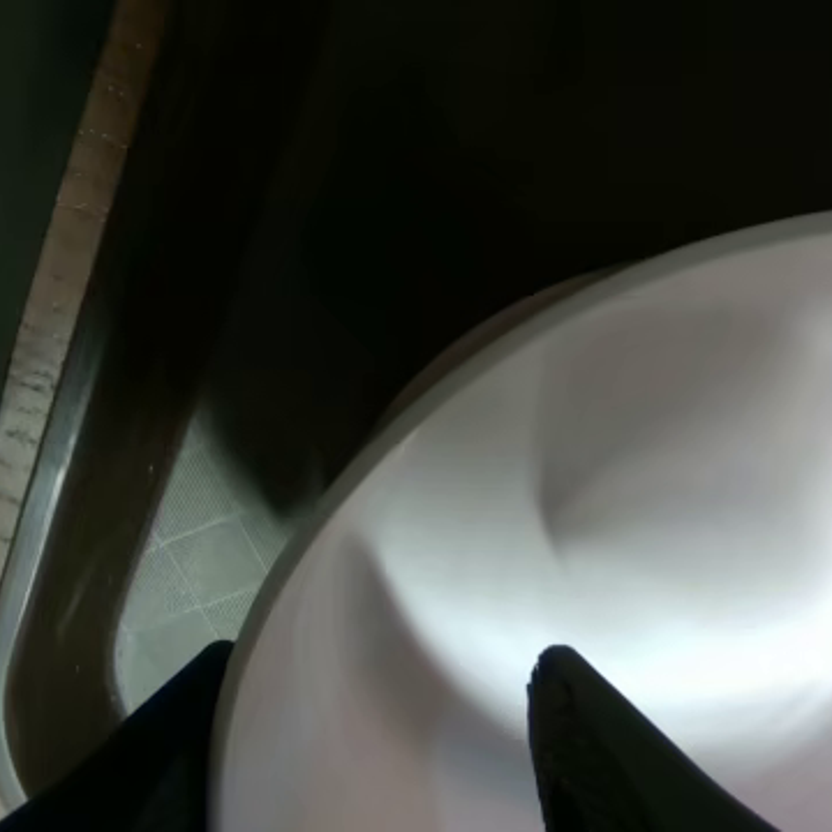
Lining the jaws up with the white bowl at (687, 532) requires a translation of 43 millimeters right and 10 millimeters up.
